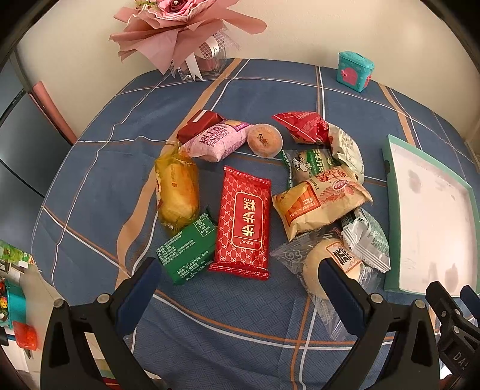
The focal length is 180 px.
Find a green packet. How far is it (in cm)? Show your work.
Pixel: (189, 252)
Endpoints: (178, 232), (206, 267)
Span in pixels = sqrt((206 - 178)^2 + (267 - 232)^2) = 45 px
Actual span: about 5.5 cm
Depth = focal length * actual span / span in pixels = 180 * 5.5 / 45 = 22.0 cm
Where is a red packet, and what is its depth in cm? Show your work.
Pixel: (244, 221)
Endpoints: (219, 219), (268, 226)
Span in pixels = sqrt((268 - 219)^2 + (226 - 219)^2) = 49 px
Actual span: about 6.4 cm
Depth = focal length * actual span / span in pixels = 180 * 6.4 / 49 = 23.5 cm
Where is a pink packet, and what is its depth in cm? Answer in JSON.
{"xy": [215, 142], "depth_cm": 26.0}
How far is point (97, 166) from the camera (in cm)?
35.5
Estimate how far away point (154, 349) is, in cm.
17.9
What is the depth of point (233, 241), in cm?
21.2
